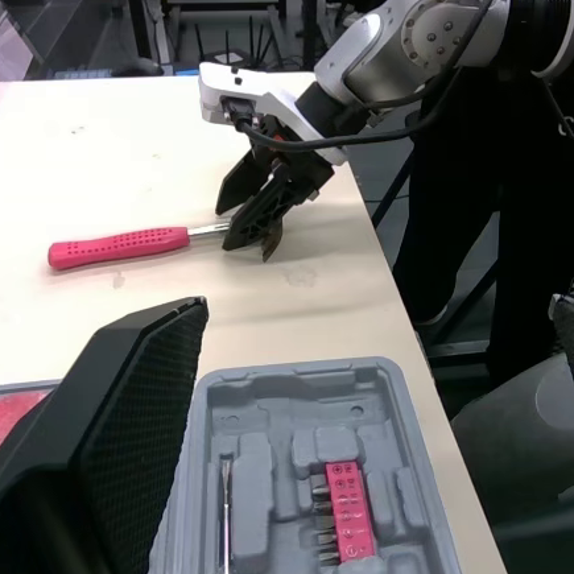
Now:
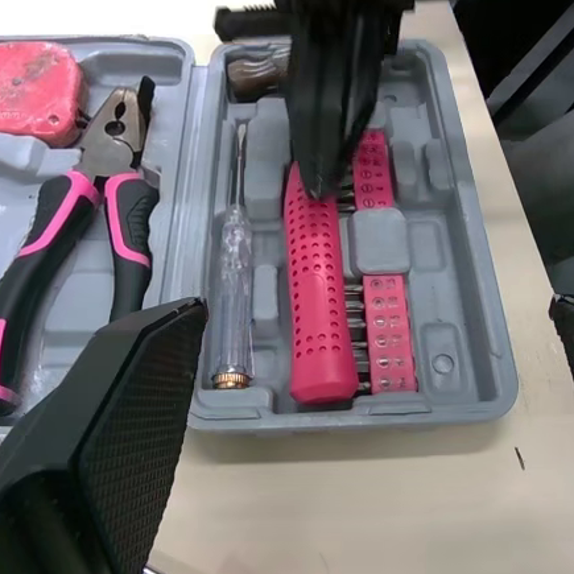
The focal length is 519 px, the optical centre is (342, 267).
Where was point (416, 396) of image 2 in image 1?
out of view
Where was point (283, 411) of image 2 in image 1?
out of view
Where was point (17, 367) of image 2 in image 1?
out of view
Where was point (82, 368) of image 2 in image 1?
on the gripper
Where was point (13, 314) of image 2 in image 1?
out of view
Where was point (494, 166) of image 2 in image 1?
[460, 483]
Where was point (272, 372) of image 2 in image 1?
out of view
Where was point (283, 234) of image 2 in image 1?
out of view
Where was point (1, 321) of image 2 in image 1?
out of view
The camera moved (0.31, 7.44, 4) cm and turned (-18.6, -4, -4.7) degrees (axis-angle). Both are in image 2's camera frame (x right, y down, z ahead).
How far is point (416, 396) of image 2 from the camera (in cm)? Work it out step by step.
Match in image 1: out of view, so can't triangulate
Estimated depth ≈ 17.5 cm
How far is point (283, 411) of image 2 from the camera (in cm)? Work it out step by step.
Match in image 1: out of view, so can't triangulate
Estimated depth ≈ 17.6 cm
